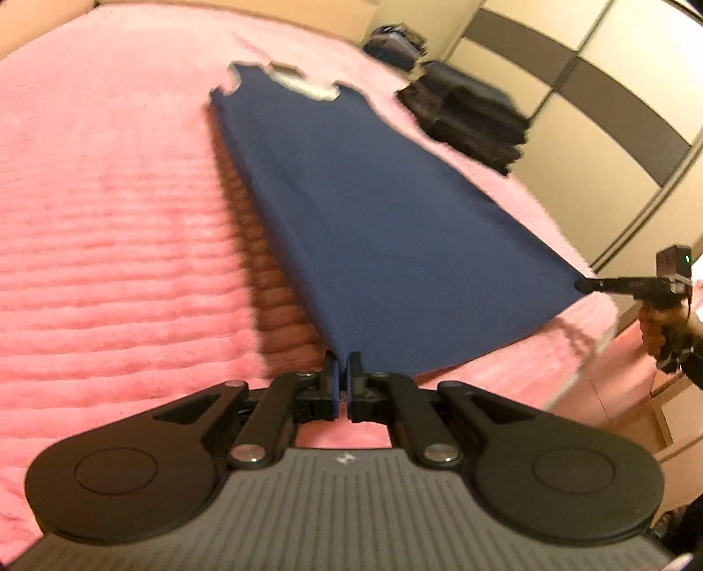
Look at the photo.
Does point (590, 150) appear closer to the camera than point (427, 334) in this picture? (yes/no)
No

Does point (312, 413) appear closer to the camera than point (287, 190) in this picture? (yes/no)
Yes

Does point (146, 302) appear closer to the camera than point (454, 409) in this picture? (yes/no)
No

